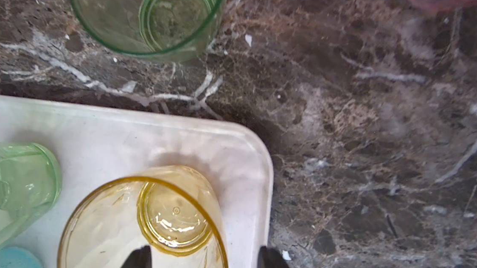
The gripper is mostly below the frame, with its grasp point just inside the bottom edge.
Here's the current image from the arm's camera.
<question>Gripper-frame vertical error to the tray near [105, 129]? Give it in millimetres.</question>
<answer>Down 35 millimetres.</answer>
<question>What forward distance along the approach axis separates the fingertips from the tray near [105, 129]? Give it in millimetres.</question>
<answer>133 millimetres.</answer>
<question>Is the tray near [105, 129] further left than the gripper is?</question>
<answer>Yes.</answer>
